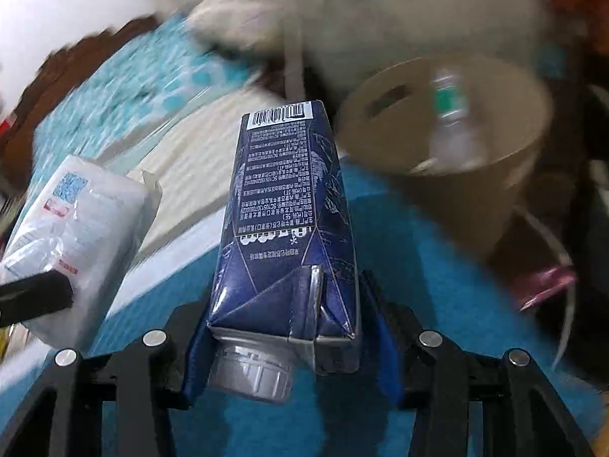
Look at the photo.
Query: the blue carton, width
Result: Approximately 0.042m
